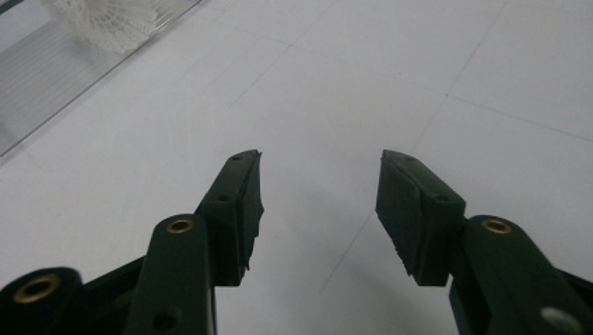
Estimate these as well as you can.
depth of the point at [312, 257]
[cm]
approx. 14.6 cm
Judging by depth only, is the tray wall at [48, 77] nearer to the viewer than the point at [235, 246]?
no
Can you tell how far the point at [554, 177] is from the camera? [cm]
approx. 14.5 cm
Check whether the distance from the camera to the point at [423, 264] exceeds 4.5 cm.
yes
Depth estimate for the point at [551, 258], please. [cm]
approx. 12.7 cm
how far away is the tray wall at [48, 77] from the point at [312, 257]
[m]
approx. 0.294 m
